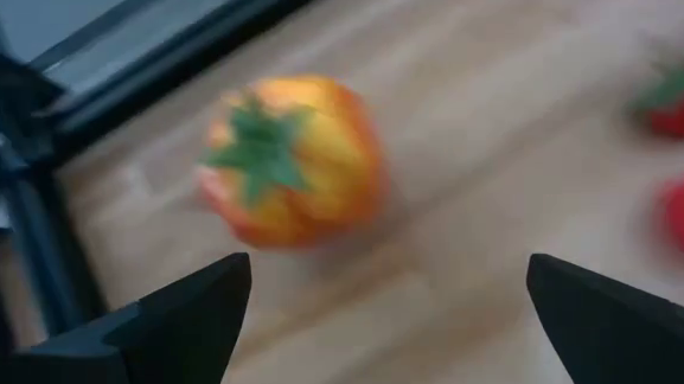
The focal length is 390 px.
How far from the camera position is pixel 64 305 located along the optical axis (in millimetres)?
189

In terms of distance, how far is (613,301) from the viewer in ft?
0.239

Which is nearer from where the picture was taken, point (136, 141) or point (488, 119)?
point (488, 119)

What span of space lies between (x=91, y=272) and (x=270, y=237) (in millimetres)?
124

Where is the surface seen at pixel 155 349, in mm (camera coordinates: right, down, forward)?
(-32, 27, 65)

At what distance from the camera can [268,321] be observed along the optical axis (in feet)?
0.614

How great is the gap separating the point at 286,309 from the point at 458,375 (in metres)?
0.085

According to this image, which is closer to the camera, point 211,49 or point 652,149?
point 652,149

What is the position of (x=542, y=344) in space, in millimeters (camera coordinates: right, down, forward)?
(88, 67, 162)

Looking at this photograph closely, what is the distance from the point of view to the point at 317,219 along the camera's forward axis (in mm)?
147

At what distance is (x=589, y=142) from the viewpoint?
0.179 metres

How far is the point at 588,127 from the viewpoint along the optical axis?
0.181 metres

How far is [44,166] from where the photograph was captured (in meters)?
0.213

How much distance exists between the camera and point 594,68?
18.7 cm

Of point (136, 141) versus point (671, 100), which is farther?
point (136, 141)

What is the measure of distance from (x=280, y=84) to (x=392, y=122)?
69 millimetres

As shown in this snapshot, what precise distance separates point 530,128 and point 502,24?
6.0cm

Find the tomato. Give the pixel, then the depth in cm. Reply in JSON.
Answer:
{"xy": [291, 161], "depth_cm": 14.2}
